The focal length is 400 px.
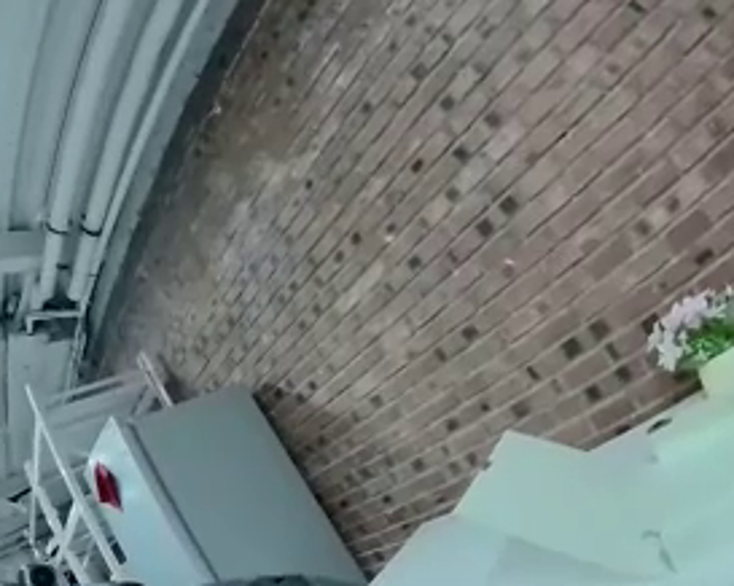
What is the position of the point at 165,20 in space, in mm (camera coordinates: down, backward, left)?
(-945, -1170, 613)

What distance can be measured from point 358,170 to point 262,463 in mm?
982

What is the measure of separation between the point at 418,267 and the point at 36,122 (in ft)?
5.592

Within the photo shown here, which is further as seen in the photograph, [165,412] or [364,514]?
[364,514]

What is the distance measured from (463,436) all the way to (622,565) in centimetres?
69.7

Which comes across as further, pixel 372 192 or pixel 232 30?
pixel 232 30

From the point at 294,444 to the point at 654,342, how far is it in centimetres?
117.9

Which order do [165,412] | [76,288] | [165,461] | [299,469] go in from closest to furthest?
[165,461] < [165,412] < [299,469] < [76,288]

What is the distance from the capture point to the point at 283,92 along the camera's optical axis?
1298mm

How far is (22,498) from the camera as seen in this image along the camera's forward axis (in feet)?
8.969

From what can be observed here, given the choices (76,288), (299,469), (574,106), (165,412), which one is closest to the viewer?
(574,106)

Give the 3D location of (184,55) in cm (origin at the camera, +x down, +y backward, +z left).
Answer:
(-88.7, -131.6, 60.9)

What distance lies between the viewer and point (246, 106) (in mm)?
1389

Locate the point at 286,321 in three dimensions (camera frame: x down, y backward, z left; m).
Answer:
(0.094, -1.388, 0.276)

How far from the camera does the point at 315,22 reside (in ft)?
3.962

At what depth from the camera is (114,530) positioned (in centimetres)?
108.8

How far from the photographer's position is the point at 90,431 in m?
1.411

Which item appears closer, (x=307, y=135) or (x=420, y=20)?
(x=420, y=20)

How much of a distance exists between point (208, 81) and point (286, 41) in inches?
15.72

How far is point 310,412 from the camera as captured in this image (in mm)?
1373

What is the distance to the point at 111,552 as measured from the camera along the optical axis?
1.089 m

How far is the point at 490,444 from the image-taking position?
1.058 meters

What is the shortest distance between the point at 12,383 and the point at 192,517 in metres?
2.059
